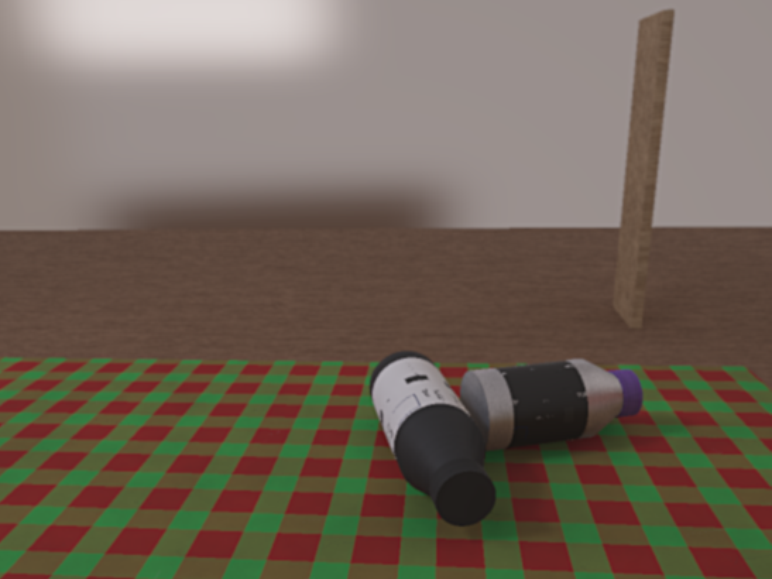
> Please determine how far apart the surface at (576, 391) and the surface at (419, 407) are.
roughly 0.102 meters
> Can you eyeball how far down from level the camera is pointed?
roughly 14°
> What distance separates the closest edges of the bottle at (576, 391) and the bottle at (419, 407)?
roughly 0.006 meters
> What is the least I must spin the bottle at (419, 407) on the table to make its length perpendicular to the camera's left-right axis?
roughly 10°
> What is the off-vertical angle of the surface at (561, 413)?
roughly 8°
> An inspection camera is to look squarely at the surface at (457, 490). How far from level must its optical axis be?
roughly 0°
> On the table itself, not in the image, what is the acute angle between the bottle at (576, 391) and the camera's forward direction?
roughly 76°
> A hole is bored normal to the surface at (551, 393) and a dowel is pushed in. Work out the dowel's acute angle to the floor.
roughly 38°
